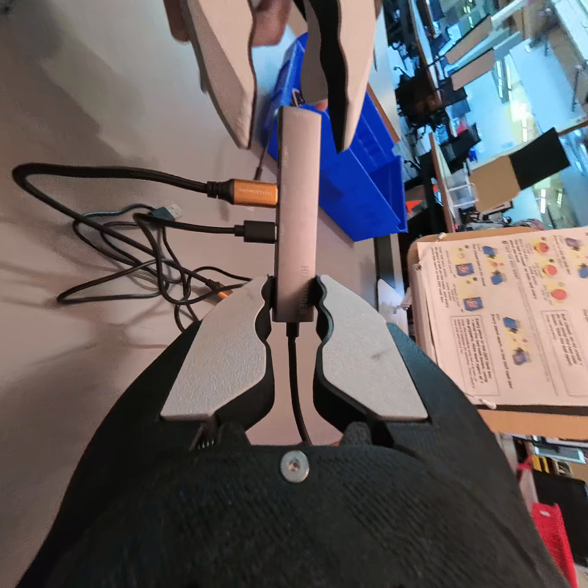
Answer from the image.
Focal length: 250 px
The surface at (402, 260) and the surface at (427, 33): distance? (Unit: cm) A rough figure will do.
Around 357 centimeters, point to point.
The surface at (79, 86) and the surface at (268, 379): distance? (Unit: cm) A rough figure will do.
Around 28 centimeters, point to point.
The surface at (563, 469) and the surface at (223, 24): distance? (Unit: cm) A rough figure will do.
Around 435 centimeters, point to point.
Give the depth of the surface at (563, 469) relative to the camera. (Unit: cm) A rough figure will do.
About 265 centimeters.
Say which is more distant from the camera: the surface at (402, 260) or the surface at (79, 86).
That's the surface at (402, 260).
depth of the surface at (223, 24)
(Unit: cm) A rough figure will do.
It's 9 centimeters away.
